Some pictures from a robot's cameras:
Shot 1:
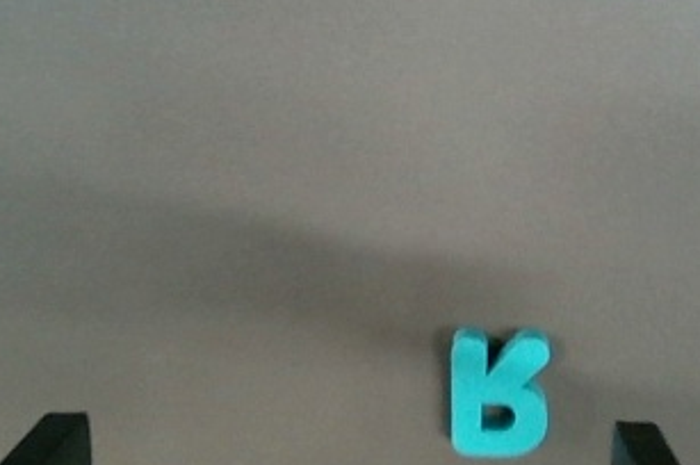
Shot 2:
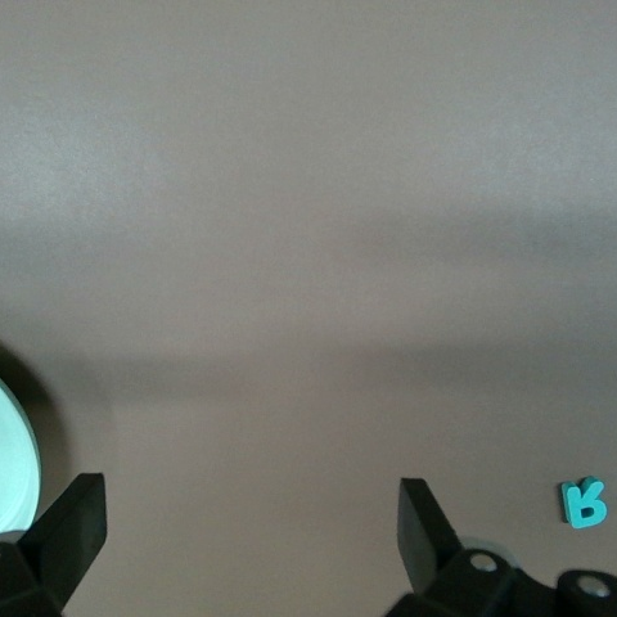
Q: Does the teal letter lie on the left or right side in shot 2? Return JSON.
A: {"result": "right"}
